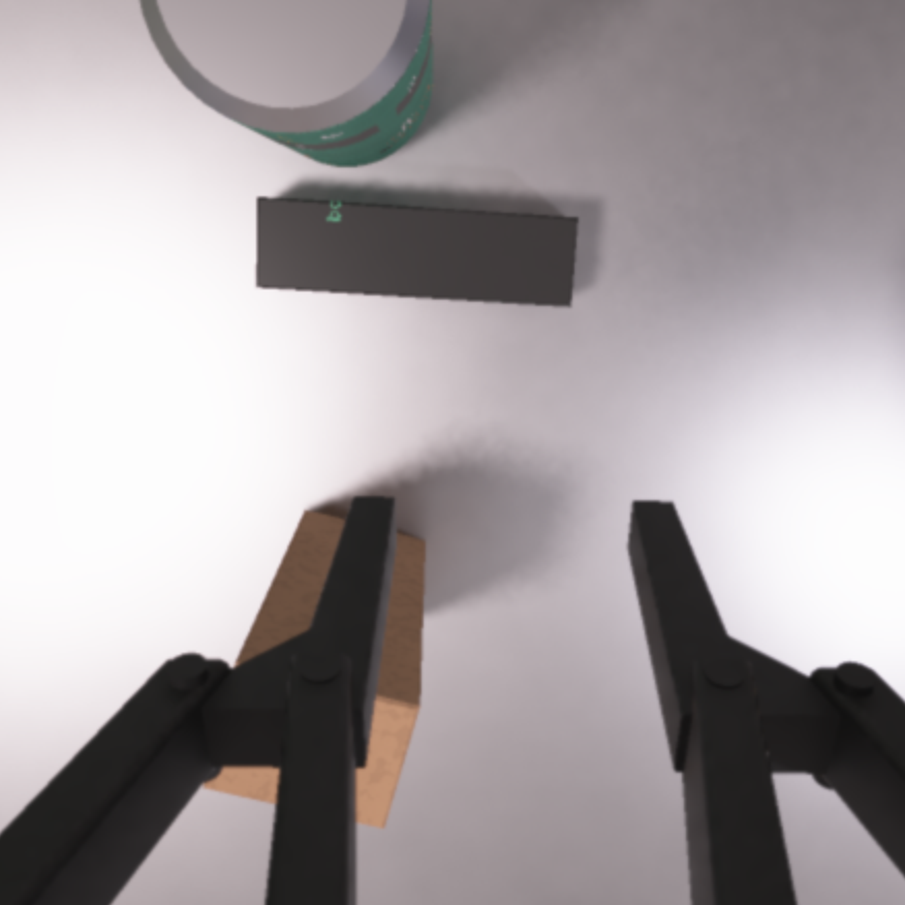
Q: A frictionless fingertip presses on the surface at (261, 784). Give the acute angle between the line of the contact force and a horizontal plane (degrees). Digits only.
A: 90
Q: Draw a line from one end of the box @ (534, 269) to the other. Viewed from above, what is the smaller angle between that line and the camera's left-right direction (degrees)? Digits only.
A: 3
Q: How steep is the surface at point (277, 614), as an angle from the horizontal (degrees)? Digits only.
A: 90
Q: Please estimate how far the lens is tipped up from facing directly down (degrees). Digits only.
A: 13
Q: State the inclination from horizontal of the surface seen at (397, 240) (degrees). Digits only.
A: 0
